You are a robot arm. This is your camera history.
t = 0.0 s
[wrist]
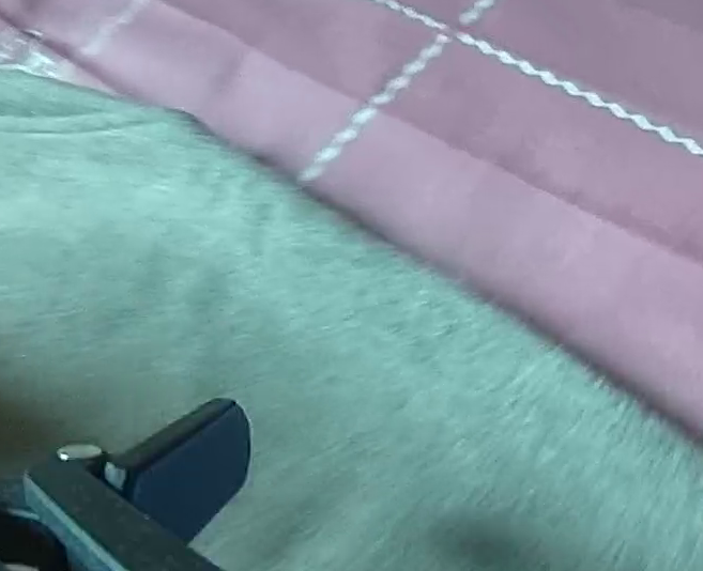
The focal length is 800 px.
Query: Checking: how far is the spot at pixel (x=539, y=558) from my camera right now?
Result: ~7.7 inches
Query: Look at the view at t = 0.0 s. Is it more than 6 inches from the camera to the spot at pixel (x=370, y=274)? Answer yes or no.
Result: yes
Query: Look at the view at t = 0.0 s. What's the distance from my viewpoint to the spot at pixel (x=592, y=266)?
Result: ~9.8 inches
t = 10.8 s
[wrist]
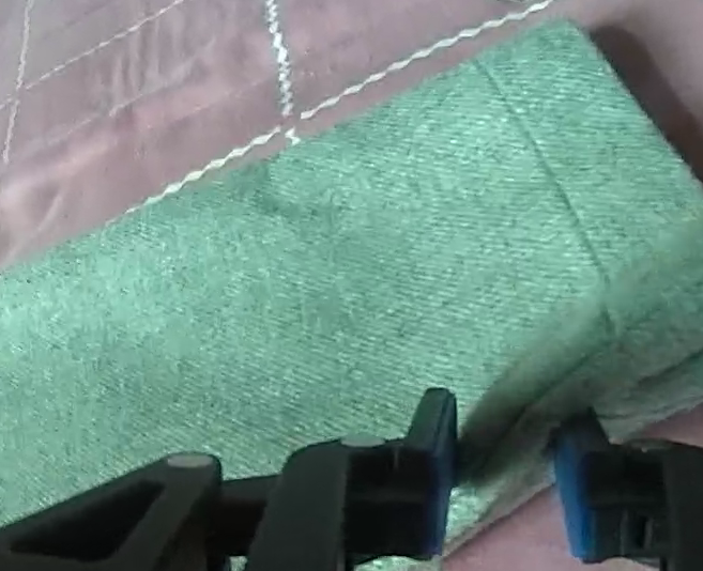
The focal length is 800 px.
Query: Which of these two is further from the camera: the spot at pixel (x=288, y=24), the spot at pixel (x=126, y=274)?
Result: the spot at pixel (x=288, y=24)
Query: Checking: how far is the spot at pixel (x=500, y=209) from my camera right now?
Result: ~8.5 inches
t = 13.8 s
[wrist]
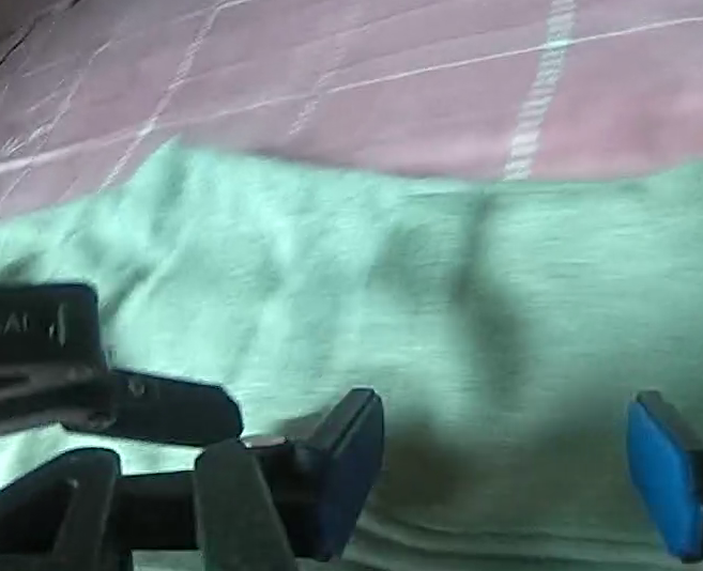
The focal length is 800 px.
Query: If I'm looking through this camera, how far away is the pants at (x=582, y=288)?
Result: ~10.3 inches
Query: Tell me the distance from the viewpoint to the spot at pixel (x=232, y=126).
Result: ~20.2 inches
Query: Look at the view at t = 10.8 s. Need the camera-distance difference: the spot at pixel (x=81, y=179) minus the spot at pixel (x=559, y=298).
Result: ~4.9 inches
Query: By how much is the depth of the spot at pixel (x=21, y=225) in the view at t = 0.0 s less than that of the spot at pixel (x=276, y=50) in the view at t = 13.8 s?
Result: 10.6 inches
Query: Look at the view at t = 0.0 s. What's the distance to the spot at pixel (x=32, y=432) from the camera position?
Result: ~9.4 inches
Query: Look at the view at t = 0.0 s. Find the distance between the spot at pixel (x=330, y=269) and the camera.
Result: ~10.5 inches
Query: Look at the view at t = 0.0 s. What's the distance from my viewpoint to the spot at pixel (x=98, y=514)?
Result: ~3.3 inches
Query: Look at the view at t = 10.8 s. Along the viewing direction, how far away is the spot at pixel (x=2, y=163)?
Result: ~13.8 inches
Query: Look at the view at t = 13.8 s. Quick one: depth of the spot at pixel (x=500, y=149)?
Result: ~14.5 inches
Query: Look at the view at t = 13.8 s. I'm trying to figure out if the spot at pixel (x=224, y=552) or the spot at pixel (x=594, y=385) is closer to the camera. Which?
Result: the spot at pixel (x=224, y=552)
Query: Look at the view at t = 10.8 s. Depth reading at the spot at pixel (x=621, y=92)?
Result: ~8.4 inches
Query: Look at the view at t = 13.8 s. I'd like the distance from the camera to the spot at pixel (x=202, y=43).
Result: ~25.6 inches
